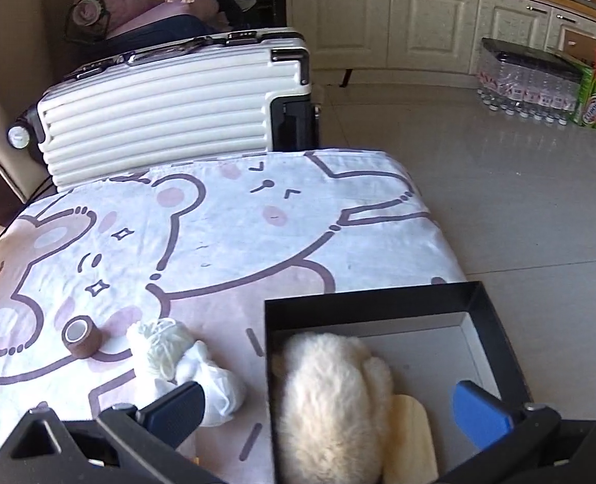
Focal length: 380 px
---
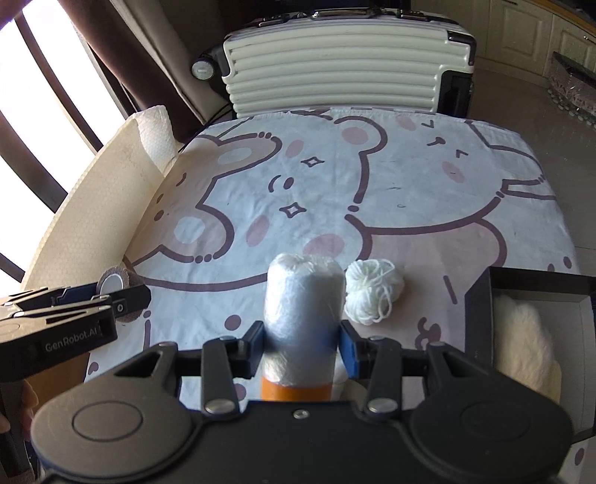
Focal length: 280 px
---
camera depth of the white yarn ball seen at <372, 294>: 25.6 centimetres.
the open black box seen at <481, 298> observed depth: 22.6 centimetres.
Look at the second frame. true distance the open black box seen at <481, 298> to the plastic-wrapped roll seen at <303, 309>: 20.2 centimetres.
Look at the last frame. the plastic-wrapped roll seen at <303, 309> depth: 12.0 centimetres.
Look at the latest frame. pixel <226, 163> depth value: 47.3 centimetres.
